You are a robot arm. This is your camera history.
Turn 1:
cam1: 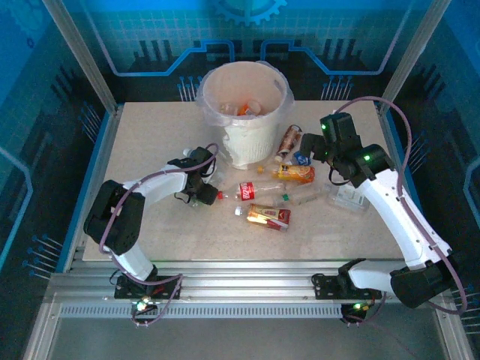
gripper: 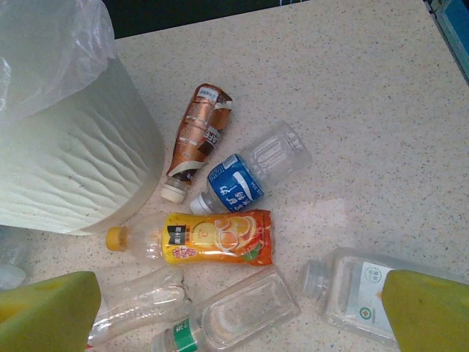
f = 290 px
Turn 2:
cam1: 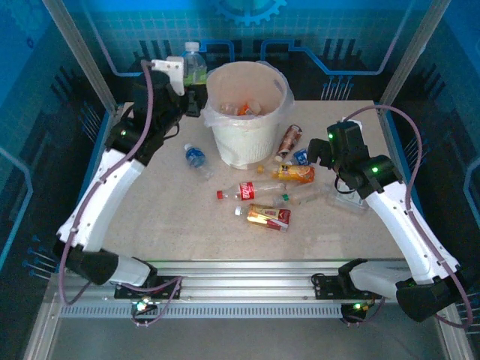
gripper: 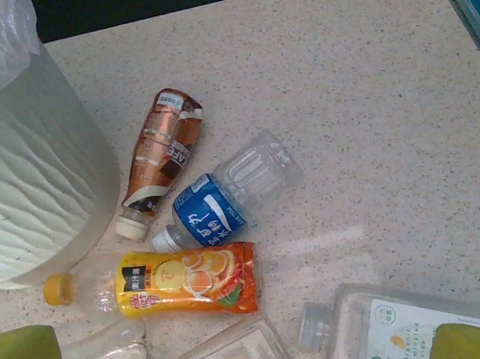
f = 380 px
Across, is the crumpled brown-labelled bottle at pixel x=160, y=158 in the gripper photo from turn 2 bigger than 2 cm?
yes
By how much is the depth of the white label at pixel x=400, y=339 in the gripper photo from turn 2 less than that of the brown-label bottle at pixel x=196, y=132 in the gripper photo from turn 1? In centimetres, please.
8.2 cm
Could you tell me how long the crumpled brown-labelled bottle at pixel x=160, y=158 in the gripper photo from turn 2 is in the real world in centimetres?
16.3 cm
